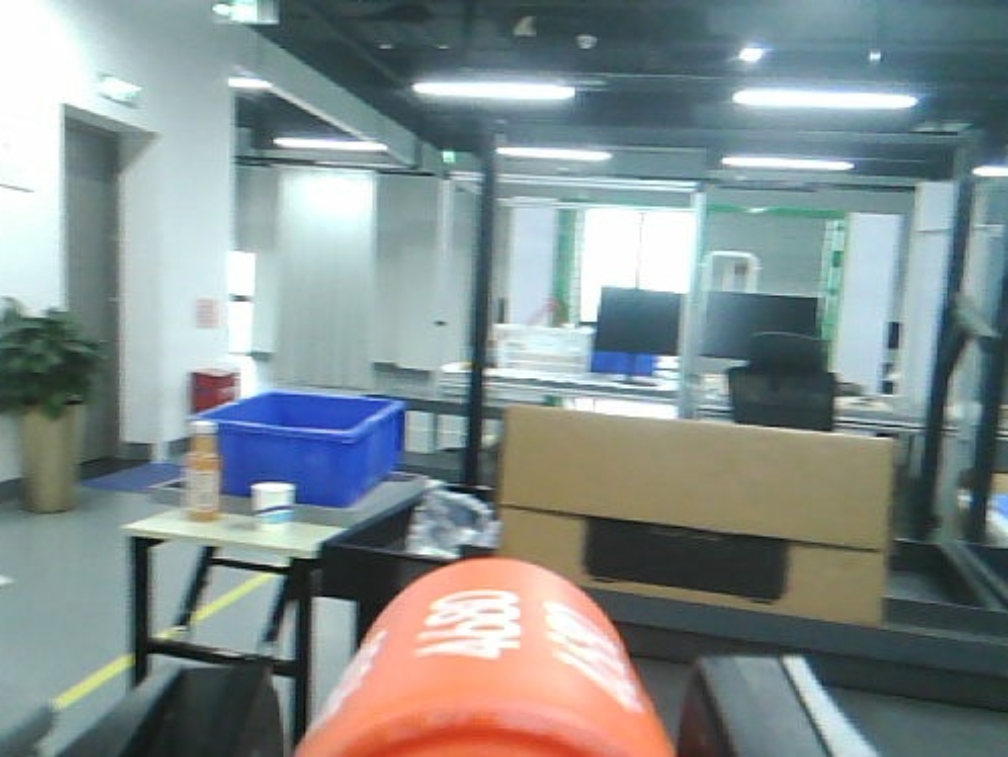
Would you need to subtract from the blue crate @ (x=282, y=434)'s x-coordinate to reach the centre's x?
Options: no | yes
no
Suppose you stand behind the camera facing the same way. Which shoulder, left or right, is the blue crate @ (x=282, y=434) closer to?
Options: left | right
left
